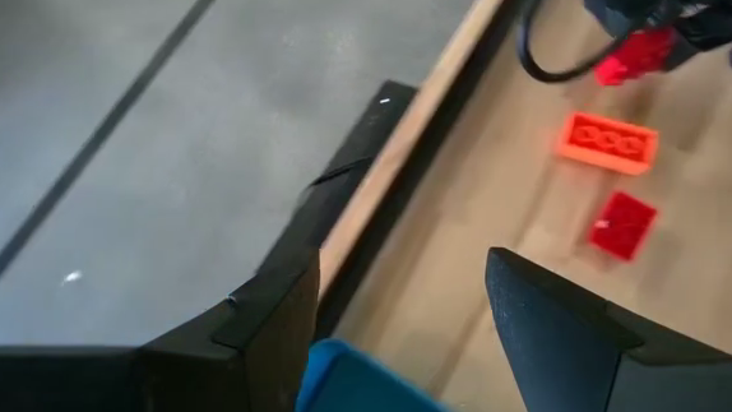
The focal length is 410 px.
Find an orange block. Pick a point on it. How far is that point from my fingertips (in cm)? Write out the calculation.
Where the fingertips would meet: at (411, 268), depth ≈ 11.0 cm
Orange block: at (612, 143), depth ≈ 32.5 cm
Forward = object depth − fingertip depth = 32.5 − 11.0 = 21.5 cm
Right of the fingertips ≈ 18.0 cm
Down from the fingertips ≈ -6.1 cm
Straight-line distance = √(forward² + right² + down²) = √(21.5² + 18.0² + (-6.1)²) = 28.7 cm
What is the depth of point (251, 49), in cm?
157.9
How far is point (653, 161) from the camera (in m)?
0.33
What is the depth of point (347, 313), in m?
0.34
